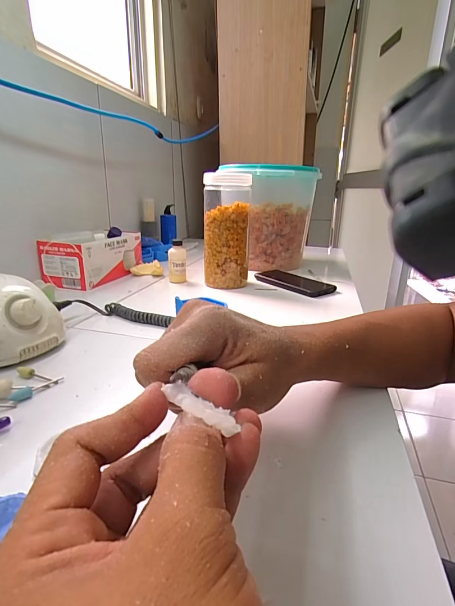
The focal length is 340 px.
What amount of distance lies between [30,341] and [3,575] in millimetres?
313

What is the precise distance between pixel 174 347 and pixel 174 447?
0.242 ft

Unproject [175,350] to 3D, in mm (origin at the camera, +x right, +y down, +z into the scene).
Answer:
(-29, 26, 188)

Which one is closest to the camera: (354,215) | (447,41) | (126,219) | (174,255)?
(174,255)

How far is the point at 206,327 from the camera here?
0.658 feet

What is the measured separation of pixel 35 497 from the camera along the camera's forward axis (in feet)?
0.382

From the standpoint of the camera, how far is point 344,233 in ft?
6.332

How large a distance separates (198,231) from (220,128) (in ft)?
1.260

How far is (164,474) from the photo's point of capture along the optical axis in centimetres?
11.3

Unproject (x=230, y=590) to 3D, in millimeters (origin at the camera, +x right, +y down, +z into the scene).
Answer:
(1, 72, 84)

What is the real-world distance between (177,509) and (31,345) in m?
0.337

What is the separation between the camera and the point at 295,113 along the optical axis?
3.679ft

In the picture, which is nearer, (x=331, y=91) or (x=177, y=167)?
(x=177, y=167)

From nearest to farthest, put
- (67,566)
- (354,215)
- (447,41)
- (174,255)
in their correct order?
1. (67,566)
2. (174,255)
3. (447,41)
4. (354,215)

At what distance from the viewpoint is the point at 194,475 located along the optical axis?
11.0 cm

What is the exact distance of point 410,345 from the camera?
0.330 metres

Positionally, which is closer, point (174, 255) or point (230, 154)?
point (174, 255)

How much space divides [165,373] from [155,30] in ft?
4.033

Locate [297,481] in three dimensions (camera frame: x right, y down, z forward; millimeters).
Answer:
(48, 120, 228)

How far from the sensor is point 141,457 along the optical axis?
152 millimetres

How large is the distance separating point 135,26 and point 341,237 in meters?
1.395

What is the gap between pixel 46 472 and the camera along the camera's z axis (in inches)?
4.87
